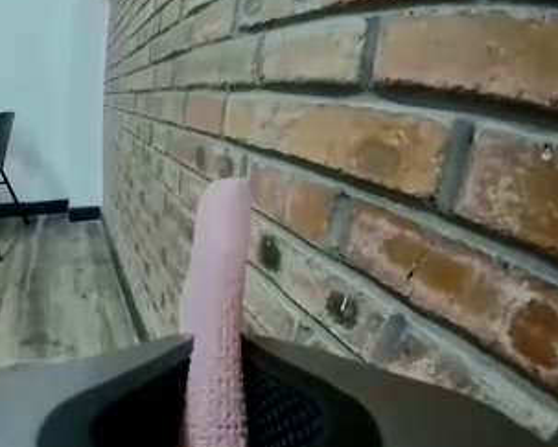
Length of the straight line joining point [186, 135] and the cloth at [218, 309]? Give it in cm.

35.3 cm.

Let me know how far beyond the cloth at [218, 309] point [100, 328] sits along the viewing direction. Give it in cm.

70.0 cm.

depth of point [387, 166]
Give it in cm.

16.8 cm.

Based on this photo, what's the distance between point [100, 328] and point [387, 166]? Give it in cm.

99.9 cm.

